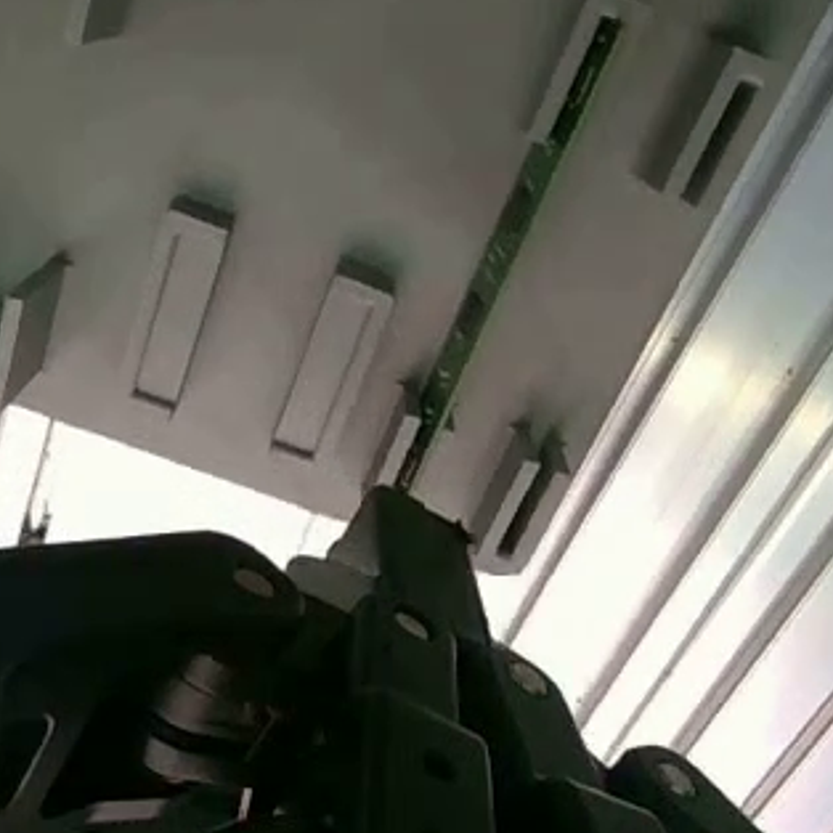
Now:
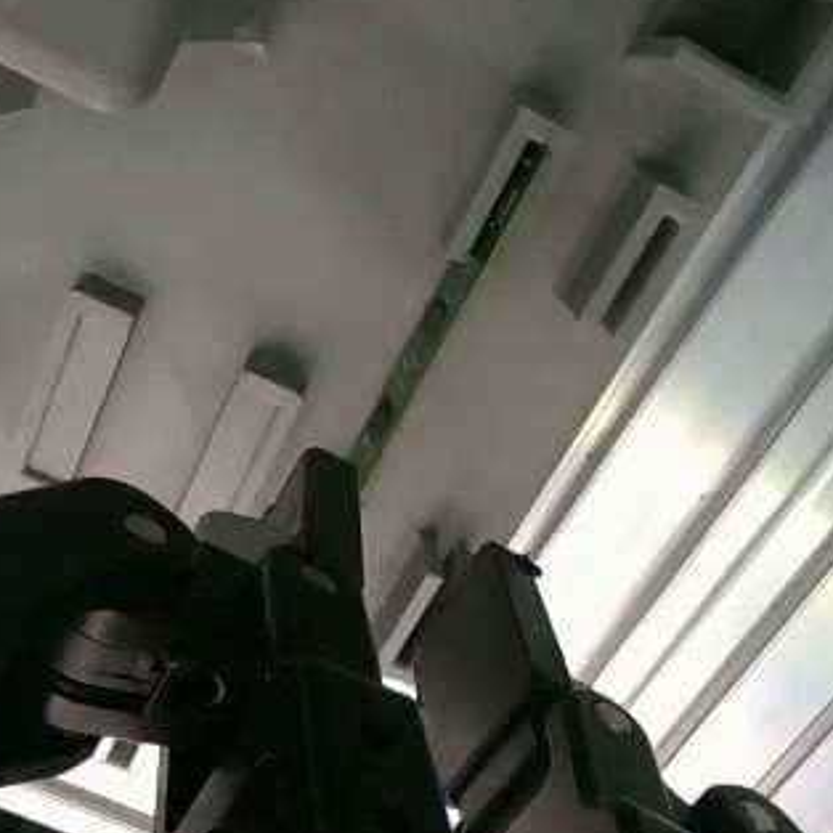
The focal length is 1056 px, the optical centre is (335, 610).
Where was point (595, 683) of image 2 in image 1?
[692, 566]
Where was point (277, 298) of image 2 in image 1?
[363, 202]
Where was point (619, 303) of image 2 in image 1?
[699, 174]
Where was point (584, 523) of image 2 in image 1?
[674, 406]
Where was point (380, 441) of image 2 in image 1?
[471, 333]
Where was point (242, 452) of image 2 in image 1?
[338, 356]
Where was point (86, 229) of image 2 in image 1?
[177, 151]
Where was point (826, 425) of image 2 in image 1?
out of view
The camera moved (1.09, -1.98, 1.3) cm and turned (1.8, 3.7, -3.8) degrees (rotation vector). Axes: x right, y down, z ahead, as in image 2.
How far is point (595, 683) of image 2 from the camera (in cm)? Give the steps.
Same point in image 1: (692, 566)
Lens distortion: small
Corrected for the turn = (692, 566) rotated by (-1.8, -3.7, 3.8) degrees = (618, 621)
Shift in y = 621 − 683 = -62 px
Pixels from centre = 621 − 610 = 11 px
Depth = (focal length × move down − pixels from centre × move ahead) / shift = (1056 × (-1.98) − 11 × 1.3) / (-62) = (-2090.88 − 14.3) / (-62) = -2105.18 / (-62) = 34.0 cm
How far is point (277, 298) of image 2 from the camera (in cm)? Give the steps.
Same point in image 1: (363, 202)
Lens distortion: small
Corrected for the turn = (363, 202) rotated by (-1.8, -3.7, 3.8) degrees = (320, 240)
Shift in y = 240 − 298 = -58 px
Pixels from centre = 240 − 610 = -370 px
Depth = (focal length × move down − pixels from centre × move ahead) / shift = (1056 × (-1.98) − (-370) × 1.3) / (-58) = (-2090.88 − (-481)) / (-58) = -1609.88 / (-58) = 27.8 cm
